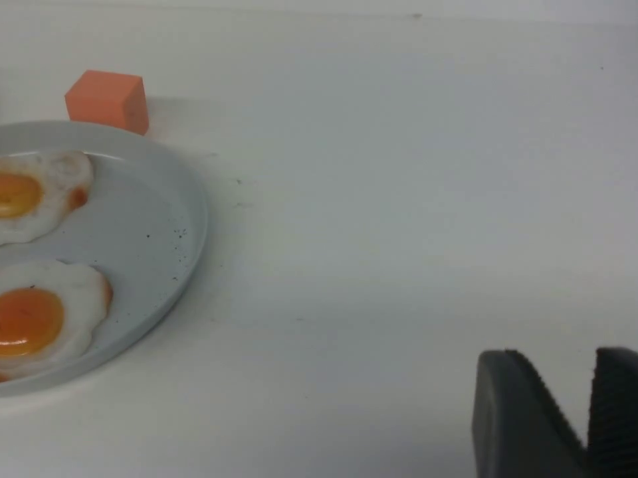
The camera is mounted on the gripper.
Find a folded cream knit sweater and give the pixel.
Not in view
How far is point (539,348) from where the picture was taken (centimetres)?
28.1
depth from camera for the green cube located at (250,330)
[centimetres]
Not visible
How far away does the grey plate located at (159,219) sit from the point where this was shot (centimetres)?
32.8
